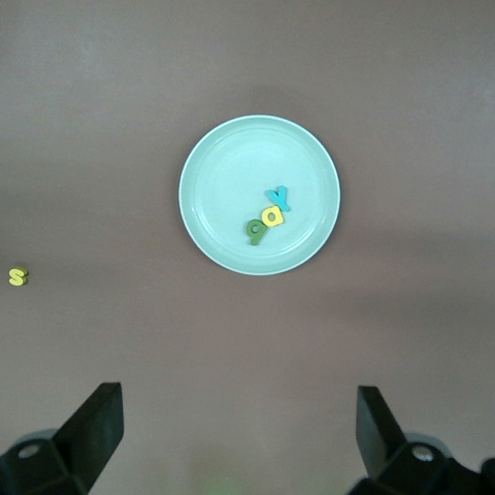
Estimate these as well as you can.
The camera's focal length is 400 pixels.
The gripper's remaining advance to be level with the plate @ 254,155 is 353 millimeters.
